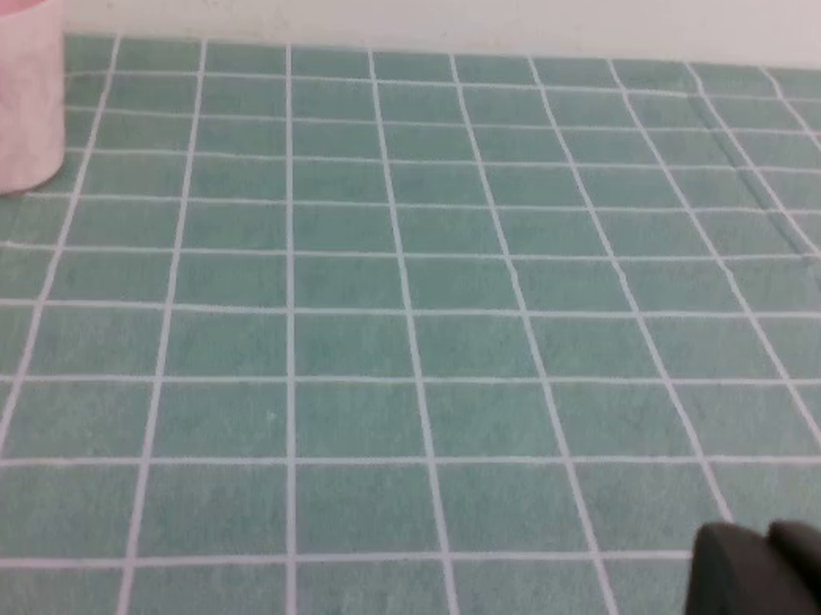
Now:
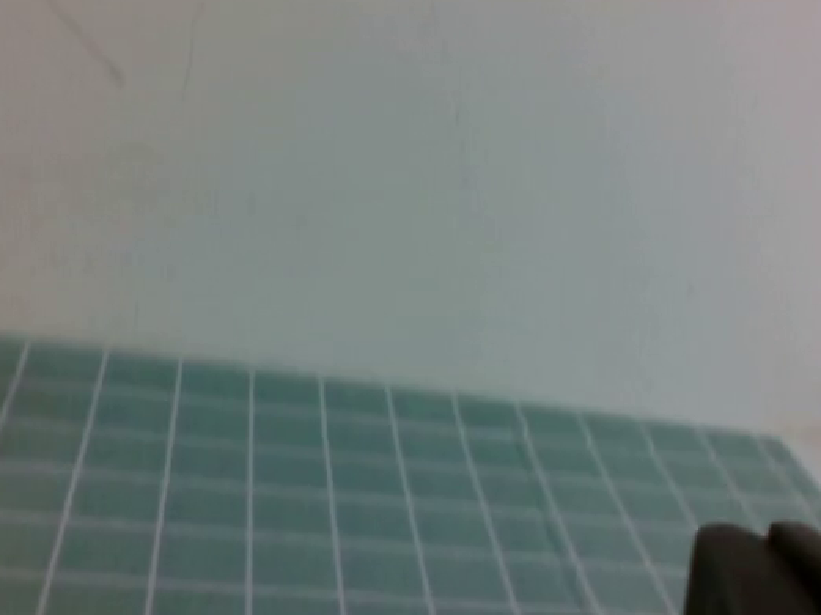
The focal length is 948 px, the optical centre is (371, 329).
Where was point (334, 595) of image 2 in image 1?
[499, 258]
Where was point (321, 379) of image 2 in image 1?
[451, 54]
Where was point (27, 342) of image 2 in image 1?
[117, 36]
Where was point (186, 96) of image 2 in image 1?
out of view
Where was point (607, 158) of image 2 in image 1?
out of view
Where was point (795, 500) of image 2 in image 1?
out of view
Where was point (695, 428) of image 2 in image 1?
out of view
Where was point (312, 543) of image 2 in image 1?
[465, 209]
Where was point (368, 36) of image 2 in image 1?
out of view
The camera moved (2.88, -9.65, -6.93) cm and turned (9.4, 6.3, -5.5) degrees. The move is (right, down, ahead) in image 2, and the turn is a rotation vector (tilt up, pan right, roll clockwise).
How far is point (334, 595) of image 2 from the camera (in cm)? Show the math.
Same point in image 1: (499, 258)
Lens distortion: small
Without the rotation = (499, 258) rotated by (-9.4, -6.3, 5.5) degrees = (393, 421)
Shift in y = 421 - 595 = -174 px
Pixels from centre = 421 - 329 = 92 px
Depth = (focal length * move down - pixels from centre * move ahead) / shift = (948 * (-9.65) - 92 * (-6.93)) / (-174) = (-9148.2 - (-637.56)) / (-174) = -8510.64 / (-174) = 48.9 cm
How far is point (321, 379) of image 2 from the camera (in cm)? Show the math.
Same point in image 1: (451, 54)
Lens distortion: small
Without the rotation = (451, 54) rotated by (-9.4, -6.3, 5.5) degrees = (363, 221)
Shift in y = 221 - 379 = -158 px
Pixels from centre = 221 - 329 = -108 px
Depth = (focal length * move down - pixels from centre * move ahead) / shift = (948 * (-9.65) - (-108) * (-6.93)) / (-158) = (-9148.2 - 748.44) / (-158) = -9896.64 / (-158) = 62.6 cm
